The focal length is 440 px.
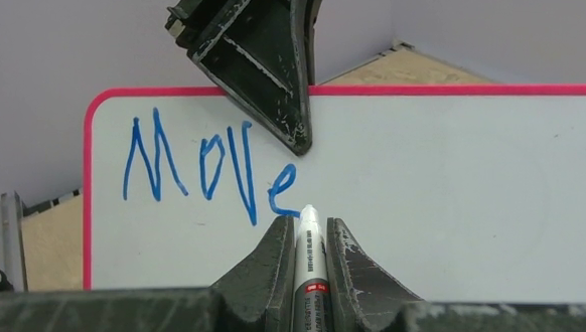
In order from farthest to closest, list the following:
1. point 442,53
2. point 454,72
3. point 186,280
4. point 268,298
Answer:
point 442,53 > point 454,72 > point 186,280 > point 268,298

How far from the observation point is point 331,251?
0.360 ft

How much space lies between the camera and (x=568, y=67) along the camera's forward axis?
1.944 feet

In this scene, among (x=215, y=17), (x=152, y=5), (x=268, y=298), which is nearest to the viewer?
(x=268, y=298)

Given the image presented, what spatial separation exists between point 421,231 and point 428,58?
0.612m

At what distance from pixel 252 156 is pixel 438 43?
64.4 centimetres

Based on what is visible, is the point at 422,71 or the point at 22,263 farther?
the point at 422,71

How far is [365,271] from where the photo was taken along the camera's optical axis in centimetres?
9.3

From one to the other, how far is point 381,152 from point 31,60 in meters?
0.552

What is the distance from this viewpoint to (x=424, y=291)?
9.52 inches

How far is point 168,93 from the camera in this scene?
0.927ft

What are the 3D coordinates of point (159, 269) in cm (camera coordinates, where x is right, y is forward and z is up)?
(-8.5, 28.7, -6.6)

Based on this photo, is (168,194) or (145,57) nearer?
(168,194)

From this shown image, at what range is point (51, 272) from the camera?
53.4cm

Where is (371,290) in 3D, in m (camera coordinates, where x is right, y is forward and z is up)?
(0.015, 0.083, -0.024)

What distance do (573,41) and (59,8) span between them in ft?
2.279

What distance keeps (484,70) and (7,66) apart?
71.4 cm

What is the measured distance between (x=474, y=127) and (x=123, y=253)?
23.2cm

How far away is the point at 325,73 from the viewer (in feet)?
2.794

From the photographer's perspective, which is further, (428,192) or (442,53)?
(442,53)

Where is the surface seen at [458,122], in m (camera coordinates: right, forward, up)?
(0.090, 0.232, 0.024)

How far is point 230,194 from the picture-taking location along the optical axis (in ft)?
0.895

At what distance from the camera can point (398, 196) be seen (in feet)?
0.799
